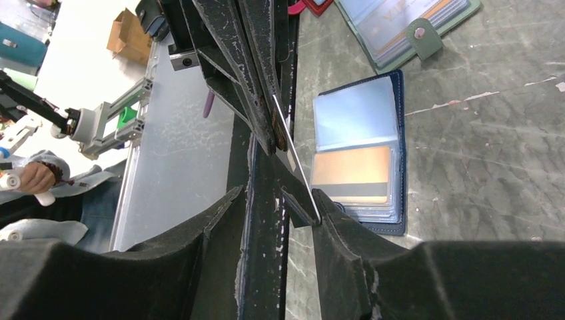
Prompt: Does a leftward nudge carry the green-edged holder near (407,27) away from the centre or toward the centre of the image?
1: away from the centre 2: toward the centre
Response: 2

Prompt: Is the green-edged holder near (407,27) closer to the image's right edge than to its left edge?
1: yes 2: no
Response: 1

